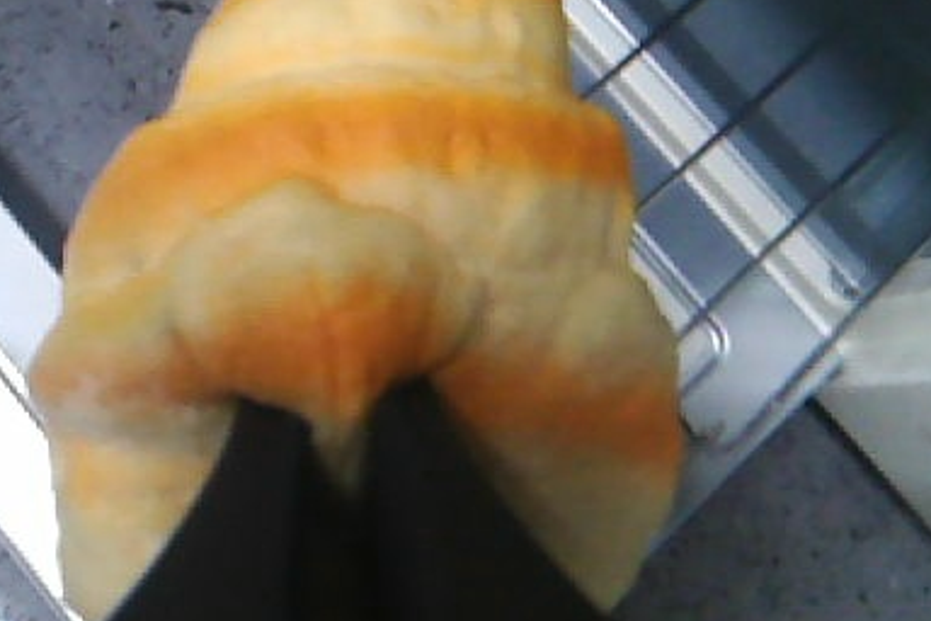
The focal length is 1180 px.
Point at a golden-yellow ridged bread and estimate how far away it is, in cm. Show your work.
Location: (374, 192)
Edges: (77, 226), (632, 213)
Size in the image = sqrt((632 - 77)^2 + (226 - 213)^2) = 555 px
True size ≈ 6.2 cm
Depth = focal length * true size / size in the image = 1180 * 6.2 / 555 = 13.2 cm
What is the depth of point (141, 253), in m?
0.12
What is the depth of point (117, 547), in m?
0.12
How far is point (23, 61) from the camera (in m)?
0.30
